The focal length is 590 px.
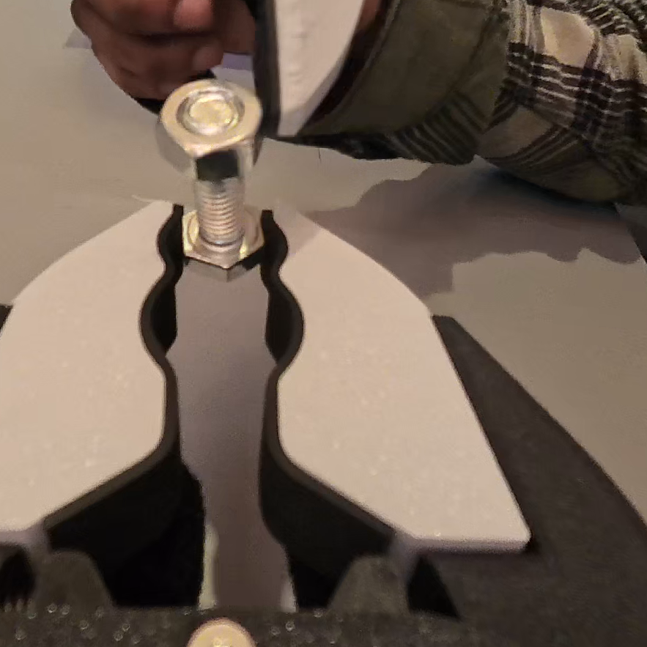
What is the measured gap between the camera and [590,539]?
0.237 ft

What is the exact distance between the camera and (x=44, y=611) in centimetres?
5.3

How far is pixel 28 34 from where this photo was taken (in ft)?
1.40

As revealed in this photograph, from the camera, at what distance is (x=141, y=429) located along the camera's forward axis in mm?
73

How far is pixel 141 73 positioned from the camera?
0.19 meters

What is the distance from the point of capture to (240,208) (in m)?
0.11

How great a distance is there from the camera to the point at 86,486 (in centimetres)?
6.6

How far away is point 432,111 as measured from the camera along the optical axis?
264 millimetres

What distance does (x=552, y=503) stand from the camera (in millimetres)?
75
